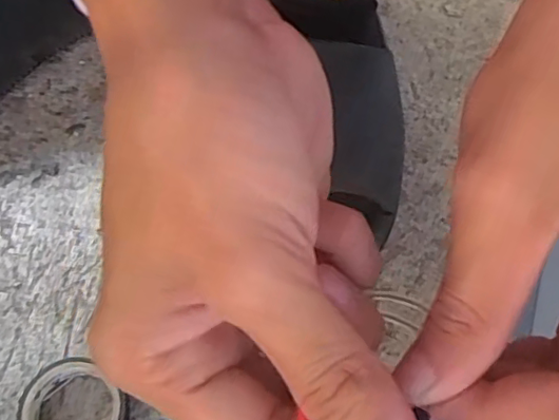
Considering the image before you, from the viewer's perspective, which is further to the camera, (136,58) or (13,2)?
(13,2)

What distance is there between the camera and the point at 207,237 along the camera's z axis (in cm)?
12.7

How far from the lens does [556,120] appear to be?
0.128 m

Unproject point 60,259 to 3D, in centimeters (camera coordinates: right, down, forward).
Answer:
(-13.2, 2.9, 36.9)

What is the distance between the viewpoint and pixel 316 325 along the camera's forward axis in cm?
13.0

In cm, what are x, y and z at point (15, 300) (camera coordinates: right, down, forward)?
(-15.3, 5.2, 35.5)

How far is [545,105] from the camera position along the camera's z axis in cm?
13.1

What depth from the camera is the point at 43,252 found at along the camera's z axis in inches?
14.56

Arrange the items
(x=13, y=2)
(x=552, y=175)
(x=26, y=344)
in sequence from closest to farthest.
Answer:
(x=552, y=175), (x=26, y=344), (x=13, y=2)

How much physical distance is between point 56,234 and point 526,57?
12.18 inches

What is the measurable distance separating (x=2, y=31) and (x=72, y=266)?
0.162 meters

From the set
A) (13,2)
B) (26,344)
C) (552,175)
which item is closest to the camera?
(552,175)

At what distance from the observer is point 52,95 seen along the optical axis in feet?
1.400

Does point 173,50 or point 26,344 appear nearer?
point 173,50

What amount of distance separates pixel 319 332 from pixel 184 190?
41mm

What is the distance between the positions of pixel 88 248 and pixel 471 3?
0.355m

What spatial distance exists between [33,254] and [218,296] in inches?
10.88

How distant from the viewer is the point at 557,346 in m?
0.156

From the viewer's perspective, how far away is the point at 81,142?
40.8 centimetres

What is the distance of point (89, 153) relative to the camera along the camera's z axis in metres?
0.403

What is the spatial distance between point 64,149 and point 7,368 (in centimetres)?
14.5

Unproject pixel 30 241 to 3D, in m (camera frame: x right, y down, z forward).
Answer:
(-0.152, 0.019, 0.372)

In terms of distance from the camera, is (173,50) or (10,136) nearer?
(173,50)
